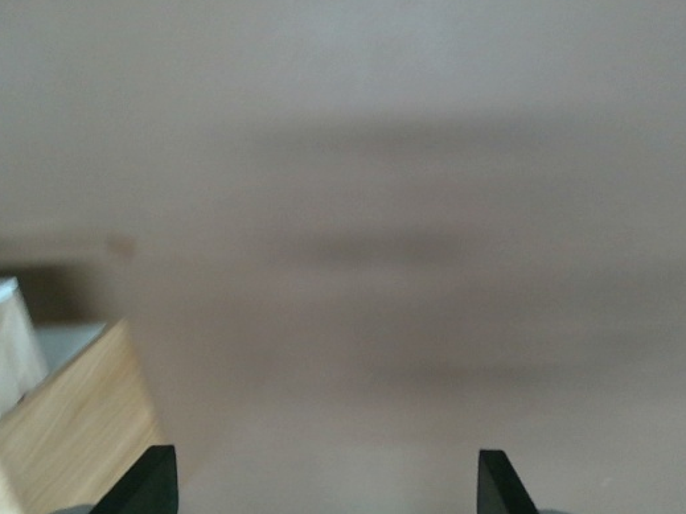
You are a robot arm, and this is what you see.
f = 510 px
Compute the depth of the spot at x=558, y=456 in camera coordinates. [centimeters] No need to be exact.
58 cm.
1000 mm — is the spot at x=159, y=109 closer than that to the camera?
Yes.
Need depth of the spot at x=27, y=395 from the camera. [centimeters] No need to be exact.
45 cm.
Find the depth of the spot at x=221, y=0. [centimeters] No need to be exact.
45 cm.
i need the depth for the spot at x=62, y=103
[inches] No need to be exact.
20 in.
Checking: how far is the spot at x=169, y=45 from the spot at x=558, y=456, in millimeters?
596 mm.
